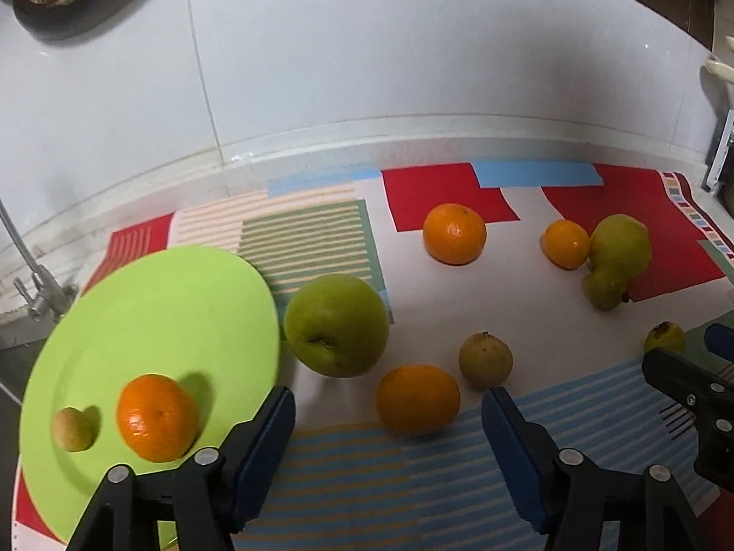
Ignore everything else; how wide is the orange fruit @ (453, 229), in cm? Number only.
4.1
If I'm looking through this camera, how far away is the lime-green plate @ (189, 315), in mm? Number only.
187
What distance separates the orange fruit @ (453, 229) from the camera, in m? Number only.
0.199
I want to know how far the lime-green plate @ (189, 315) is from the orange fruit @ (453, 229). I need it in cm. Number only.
17.7
